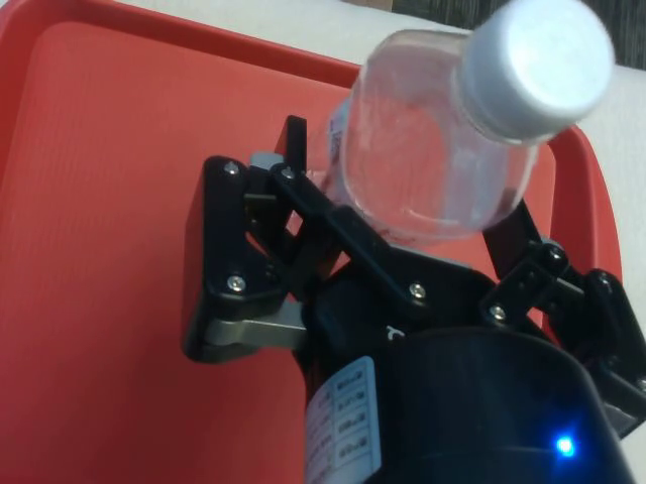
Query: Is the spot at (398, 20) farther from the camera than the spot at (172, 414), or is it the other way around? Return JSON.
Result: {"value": "spot at (398, 20)"}
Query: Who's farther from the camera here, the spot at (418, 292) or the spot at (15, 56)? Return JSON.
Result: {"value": "spot at (15, 56)"}
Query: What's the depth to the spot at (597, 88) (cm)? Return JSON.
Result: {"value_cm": 14.7}
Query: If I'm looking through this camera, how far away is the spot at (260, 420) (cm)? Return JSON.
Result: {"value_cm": 34.0}
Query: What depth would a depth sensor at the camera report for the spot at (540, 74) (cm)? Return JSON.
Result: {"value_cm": 14.5}
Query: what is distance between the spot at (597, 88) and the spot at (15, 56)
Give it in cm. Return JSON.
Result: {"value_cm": 29.3}
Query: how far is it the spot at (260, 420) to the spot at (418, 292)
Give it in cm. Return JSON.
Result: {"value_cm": 21.5}
